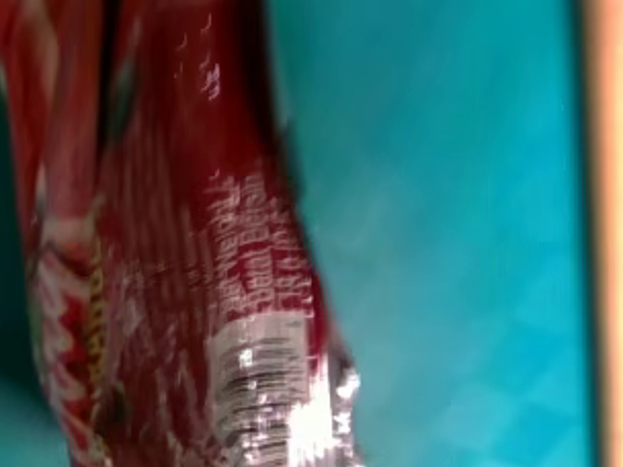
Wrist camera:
Q: which of the point at (484, 295) and the point at (64, 306) does the camera see from farther away
Tell me briefly.
A: Probably the point at (484, 295).
Q: Depth of the point at (333, 142) from the viewer? Tell me briefly.
A: 0.096 meters, roughly.
Q: How far back from the lens is the point at (126, 13)? Tell me briefly.
A: Roughly 0.074 meters from the viewpoint.
Q: Of the point at (5, 179) and the point at (388, 410), which lies nearer to the camera? Answer in a sentence.
A: The point at (5, 179) is nearer.
Q: Estimate the distance from the camera to the point at (154, 101). Tell me briefly.
A: 0.076 meters or so.
